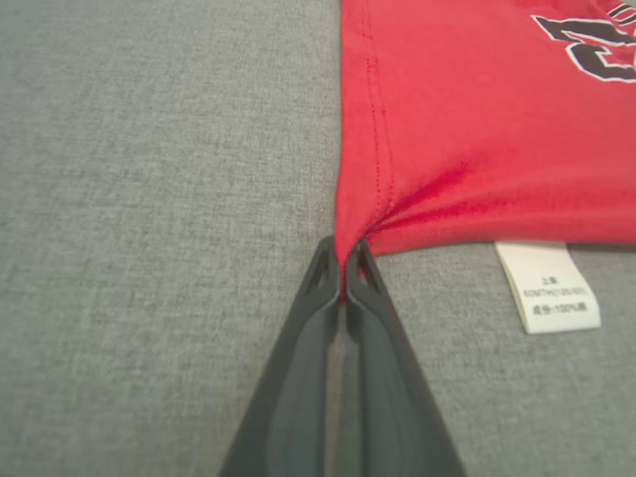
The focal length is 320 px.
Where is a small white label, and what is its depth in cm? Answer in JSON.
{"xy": [552, 290], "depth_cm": 10.1}
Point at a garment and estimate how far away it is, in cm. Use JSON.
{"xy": [548, 118], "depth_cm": 15.0}
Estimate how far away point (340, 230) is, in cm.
10.1
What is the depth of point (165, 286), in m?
0.089
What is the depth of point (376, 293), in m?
0.082
